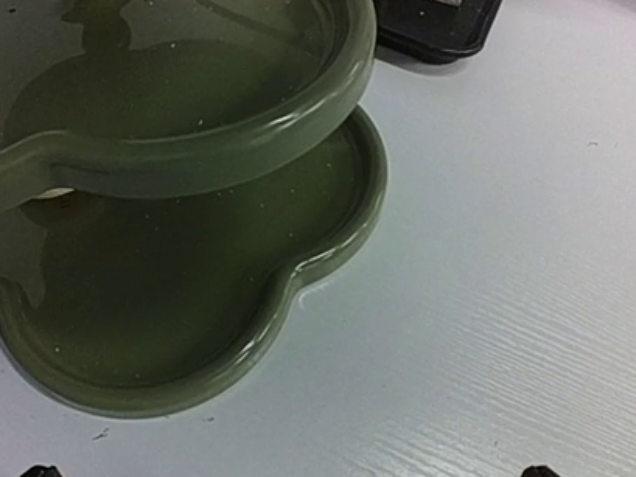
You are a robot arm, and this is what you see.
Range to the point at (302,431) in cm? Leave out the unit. 23.6
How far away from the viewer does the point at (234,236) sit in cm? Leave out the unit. 28.2
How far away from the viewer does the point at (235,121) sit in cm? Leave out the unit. 15.1
